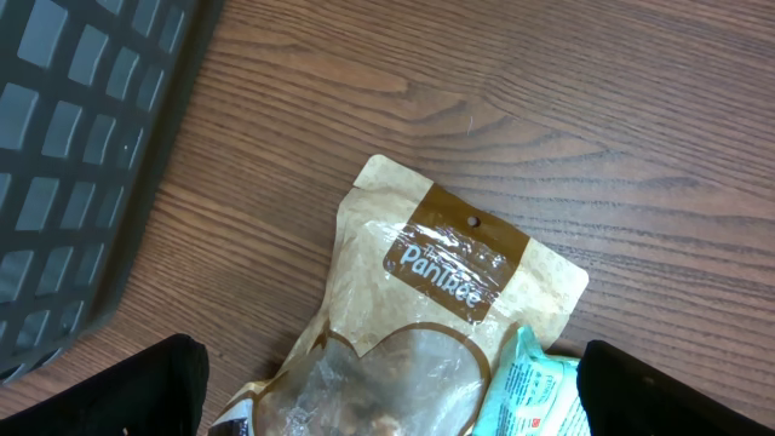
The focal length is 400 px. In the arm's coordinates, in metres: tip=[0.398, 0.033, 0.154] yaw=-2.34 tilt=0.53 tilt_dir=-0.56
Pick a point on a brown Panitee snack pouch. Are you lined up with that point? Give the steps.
Brown Panitee snack pouch: pixel (442, 277)
Going straight down, the gripper lands at: (413, 289)
Error right in the picture ≈ 0.017 m
Error up in the picture ≈ 0.007 m
Picture right, in the arm's axes = (cos(yaw), sin(yaw)) = (cos(-2.34), sin(-2.34)) = (-0.696, -0.718)
Picture up, in the arm's axes = (-sin(yaw), cos(yaw)) = (0.718, -0.696)
Move = error right × picture right + error up × picture up = 0.017 × (-0.696, -0.718) + 0.007 × (0.718, -0.696) = (-0.007, -0.017) m
Target = tip + move = (0.398, 0.033) + (-0.007, -0.017) = (0.391, 0.016) m
Distance to move = √((-0.007)² + (-0.017)²) = 0.018 m
Lined up (within 0.02 m)? 0.018 < 0.02, so yes
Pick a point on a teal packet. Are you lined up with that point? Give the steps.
Teal packet: pixel (530, 407)
Going straight down, the gripper lands at: (413, 289)
Error right in the picture ≈ 0.065 m
Error up in the picture ≈ -0.061 m
Picture right, in the arm's axes = (cos(yaw), sin(yaw)) = (cos(-2.34), sin(-2.34)) = (-0.696, -0.718)
Picture up, in the arm's axes = (-sin(yaw), cos(yaw)) = (0.718, -0.696)
Move = error right × picture right + error up × picture up = 0.065 × (-0.696, -0.718) + (-0.061) × (0.718, -0.696) = (-0.089, -0.004) m
Target = tip + move = (0.398, 0.033) + (-0.089, -0.004) = (0.309, 0.029) m
Distance to move = √((-0.089)² + (-0.004)²) = 0.089 m
Lined up (within 0.02 m)? 0.089 ≥ 0.02, so no
